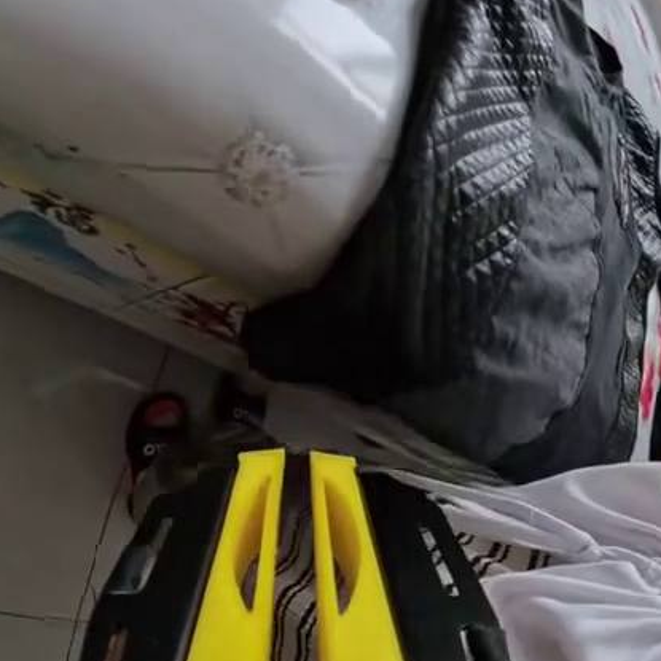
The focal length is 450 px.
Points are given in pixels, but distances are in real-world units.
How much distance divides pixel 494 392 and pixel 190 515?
0.691 feet

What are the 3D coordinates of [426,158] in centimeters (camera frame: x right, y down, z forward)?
(4.0, -7.3, 18.5)

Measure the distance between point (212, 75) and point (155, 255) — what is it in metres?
0.142

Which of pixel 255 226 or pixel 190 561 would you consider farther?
pixel 255 226

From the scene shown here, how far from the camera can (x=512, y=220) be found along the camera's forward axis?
0.232m

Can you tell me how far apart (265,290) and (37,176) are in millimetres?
128

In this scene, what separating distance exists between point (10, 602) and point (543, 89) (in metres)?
0.959

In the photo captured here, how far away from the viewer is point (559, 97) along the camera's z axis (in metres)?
0.303

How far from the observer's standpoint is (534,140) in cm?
26.5

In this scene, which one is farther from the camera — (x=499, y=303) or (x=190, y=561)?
(x=499, y=303)

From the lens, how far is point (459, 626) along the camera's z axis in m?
0.064

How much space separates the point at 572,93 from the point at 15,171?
383mm

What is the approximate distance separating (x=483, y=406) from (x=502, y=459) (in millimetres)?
75

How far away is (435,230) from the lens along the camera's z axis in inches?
7.68

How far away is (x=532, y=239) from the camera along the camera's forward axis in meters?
0.250

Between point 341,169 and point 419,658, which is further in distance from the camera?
point 341,169

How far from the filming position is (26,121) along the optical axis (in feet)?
0.454

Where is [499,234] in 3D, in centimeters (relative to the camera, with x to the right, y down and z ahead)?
(8.5, -5.2, 22.3)

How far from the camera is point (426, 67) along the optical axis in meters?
0.200

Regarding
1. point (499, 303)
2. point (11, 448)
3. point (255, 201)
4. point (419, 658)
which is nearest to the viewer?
point (419, 658)

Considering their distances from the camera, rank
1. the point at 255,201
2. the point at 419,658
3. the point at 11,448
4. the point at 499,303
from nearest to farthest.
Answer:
the point at 419,658 < the point at 255,201 < the point at 499,303 < the point at 11,448

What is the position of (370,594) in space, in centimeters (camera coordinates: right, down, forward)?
(0.8, 4.7, 7.1)

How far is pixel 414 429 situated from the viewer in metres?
0.280
